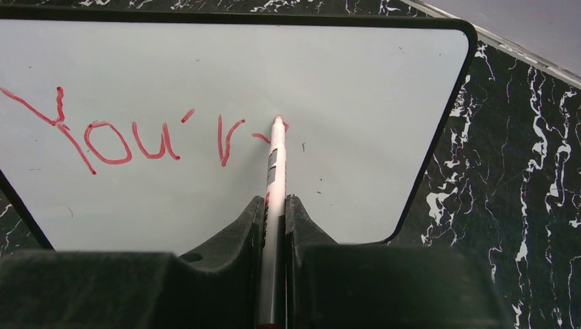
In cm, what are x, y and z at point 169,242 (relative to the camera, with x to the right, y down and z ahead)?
(-9.4, 5.8, 22.9)

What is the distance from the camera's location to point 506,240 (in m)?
0.36

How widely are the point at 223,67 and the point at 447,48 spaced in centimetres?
13.8

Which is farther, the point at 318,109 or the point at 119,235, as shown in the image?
the point at 119,235

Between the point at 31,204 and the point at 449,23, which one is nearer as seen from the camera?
the point at 449,23

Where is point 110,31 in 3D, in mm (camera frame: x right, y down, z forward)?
(-87, -66, 142)

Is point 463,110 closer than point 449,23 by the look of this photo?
No

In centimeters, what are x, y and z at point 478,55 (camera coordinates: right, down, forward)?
(28.6, -17.1, 44.8)

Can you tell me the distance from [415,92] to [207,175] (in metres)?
0.15

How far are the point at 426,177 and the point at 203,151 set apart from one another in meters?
0.29

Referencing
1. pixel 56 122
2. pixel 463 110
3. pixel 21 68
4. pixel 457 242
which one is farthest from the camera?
pixel 463 110

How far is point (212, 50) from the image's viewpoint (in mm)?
160

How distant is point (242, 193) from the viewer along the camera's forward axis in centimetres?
21.6

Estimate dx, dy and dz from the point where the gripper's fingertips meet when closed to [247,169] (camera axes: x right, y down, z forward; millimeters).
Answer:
(-22, -16, 56)

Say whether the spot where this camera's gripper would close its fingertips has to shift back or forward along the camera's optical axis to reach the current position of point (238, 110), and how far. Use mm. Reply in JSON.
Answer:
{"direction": "forward", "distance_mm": 31}

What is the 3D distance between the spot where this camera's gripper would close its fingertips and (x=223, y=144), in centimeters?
6.4

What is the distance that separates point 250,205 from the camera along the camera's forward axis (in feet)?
0.43

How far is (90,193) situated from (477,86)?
19.17 inches

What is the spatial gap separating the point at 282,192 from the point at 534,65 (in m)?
0.54

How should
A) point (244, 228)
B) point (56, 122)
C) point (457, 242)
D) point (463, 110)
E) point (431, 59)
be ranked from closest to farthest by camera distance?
point (244, 228) < point (56, 122) < point (431, 59) < point (457, 242) < point (463, 110)

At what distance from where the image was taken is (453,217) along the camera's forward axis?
0.36 metres

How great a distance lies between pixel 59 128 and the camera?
0.17 metres

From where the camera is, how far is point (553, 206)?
15.49 inches

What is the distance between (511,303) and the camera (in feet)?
1.12

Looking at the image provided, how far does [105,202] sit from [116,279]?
0.20 metres

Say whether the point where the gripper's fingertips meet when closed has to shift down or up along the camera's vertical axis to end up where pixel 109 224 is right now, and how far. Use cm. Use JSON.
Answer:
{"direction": "down", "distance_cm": 2.4}

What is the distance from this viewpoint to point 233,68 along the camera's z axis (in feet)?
0.55
